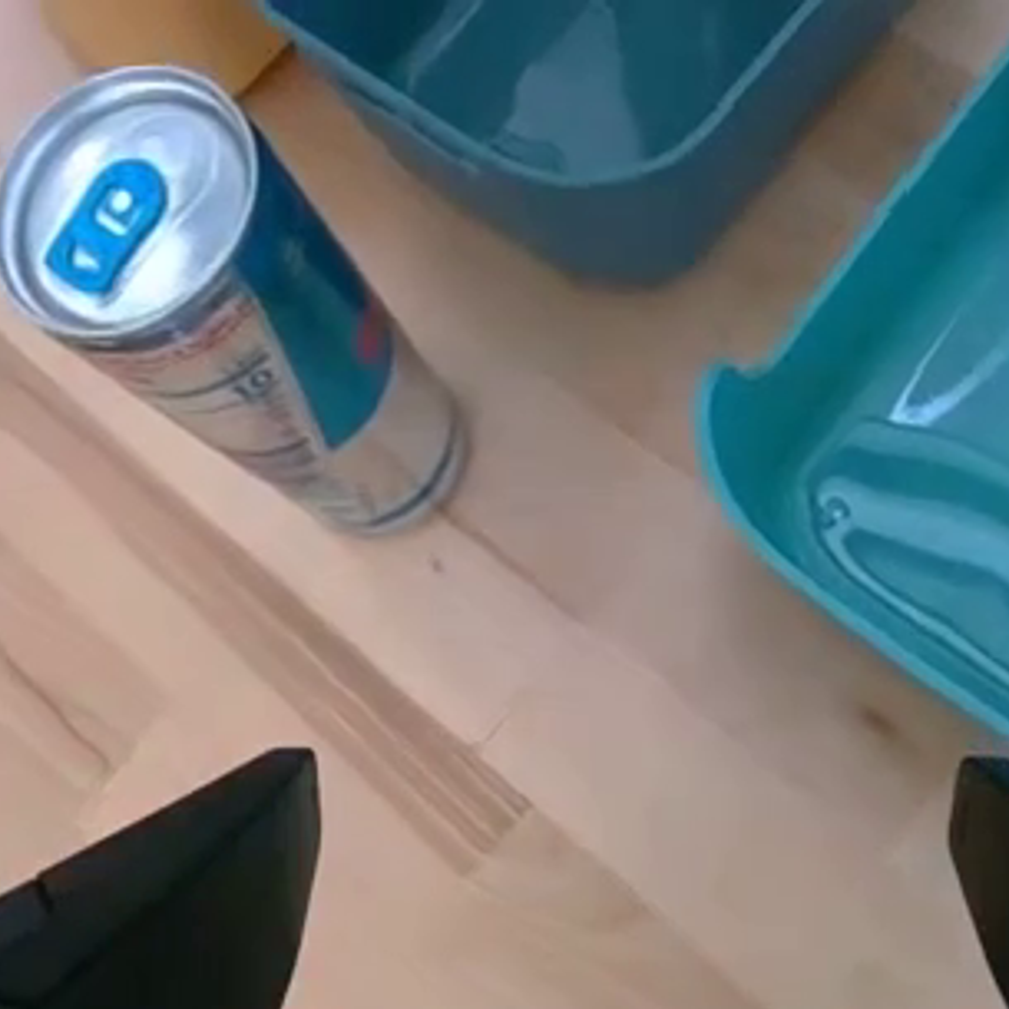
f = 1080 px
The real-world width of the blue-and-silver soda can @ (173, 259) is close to 47mm.
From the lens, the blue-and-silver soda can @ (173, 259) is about 182mm away.
